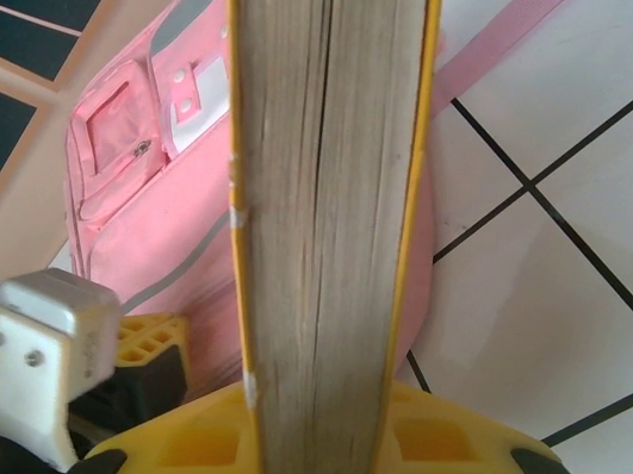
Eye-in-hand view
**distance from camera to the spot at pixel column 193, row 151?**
The depth is 338 mm.

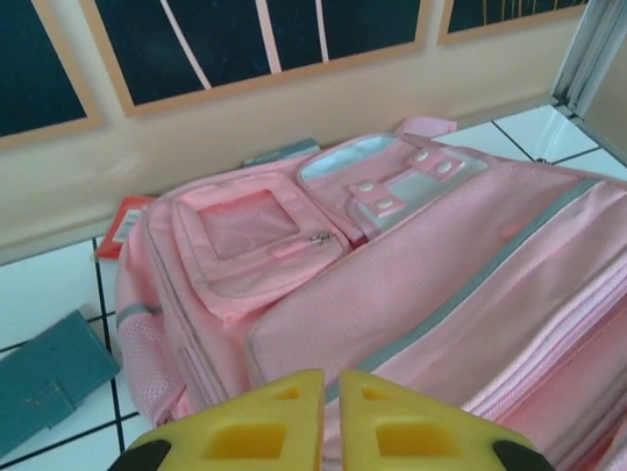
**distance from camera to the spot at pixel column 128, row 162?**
The depth is 478 mm.

